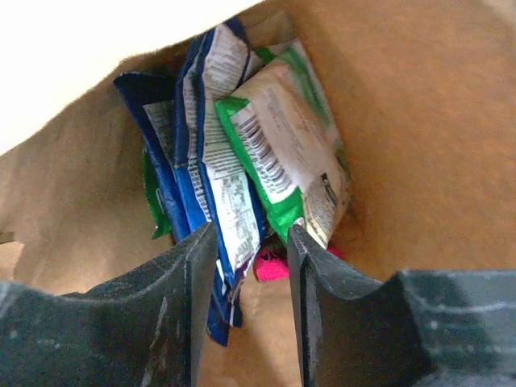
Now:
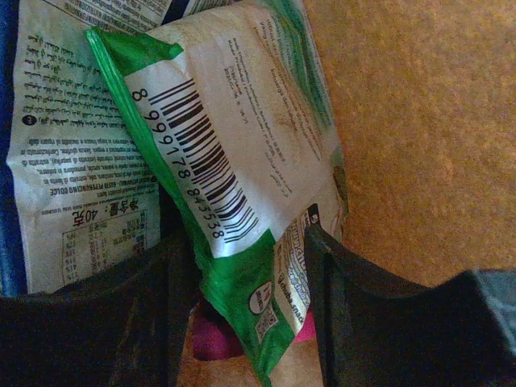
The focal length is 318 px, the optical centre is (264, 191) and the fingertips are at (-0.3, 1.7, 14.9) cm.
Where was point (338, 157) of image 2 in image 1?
[338, 143]
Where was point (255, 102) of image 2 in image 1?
[284, 119]
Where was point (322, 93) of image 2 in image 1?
[323, 104]
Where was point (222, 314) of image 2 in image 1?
[280, 236]
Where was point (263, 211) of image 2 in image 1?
[294, 177]
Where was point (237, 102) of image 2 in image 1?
[275, 121]
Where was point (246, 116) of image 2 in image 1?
[280, 127]
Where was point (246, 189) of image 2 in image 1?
[284, 165]
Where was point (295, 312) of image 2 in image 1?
[321, 239]
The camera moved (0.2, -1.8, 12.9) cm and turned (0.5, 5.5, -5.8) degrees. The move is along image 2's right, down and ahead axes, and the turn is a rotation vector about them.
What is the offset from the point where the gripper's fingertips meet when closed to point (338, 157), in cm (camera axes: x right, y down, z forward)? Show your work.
Match in image 1: (338, 143)
Lens distortion: small
Corrected for the turn = (338, 143) rotated by (-0.5, -5.5, 5.8) degrees = (311, 153)
Parallax in x = 311 - 338 = -27 px
Pixels from centre = 311 - 264 = 47 px
Depth = (focal length * move right - pixels from centre * move ahead) / parallax = (318 * 0.2 - 47 * 12.9) / (-27) = (63.6 - 606.3) / (-27) = -542.7 / (-27) = 20.1 cm
Right of the camera = (x - centre x) * depth / focal length = (338 - 264) * 20.1 / 318 = 4.7 cm
Down from the camera = (y - centre y) * depth / focal length = (157 - 191) * 20.1 / 318 = -2.1 cm
Offset = (right, down, depth) - fingertips = (4.7, -2.1, 20.1) - (-0.3, 1.7, 14.9) = (5.0, -3.8, 5.2) cm
Between the fingers? no
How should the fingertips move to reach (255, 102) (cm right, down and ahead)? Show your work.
Match in image 1: (284, 119)
Lens distortion: small
Corrected for the turn = (284, 119) rotated by (-0.5, -5.5, 5.8) degrees = (260, 123)
Parallax in y = 123 - 102 = 21 px
Pixels from centre = 123 - 191 = -68 px
Depth = (focal length * move down - pixels from centre * move ahead) / parallax = (318 * (-1.8) - (-68) * 12.9) / 21 = (-572.4 - (-877.2)) / 21 = 304.8 / 21 = 14.5 cm
Right of the camera = (x - centre x) * depth / focal length = (255 - 264) * 14.5 / 318 = -0.4 cm
Down from the camera = (y - centre y) * depth / focal length = (102 - 191) * 14.5 / 318 = -4.1 cm
Offset = (right, down, depth) - fingertips = (-0.4, -4.1, 14.5) - (-0.3, 1.7, 14.9) = (-0.1, -5.8, -0.4) cm
Between the fingers? no
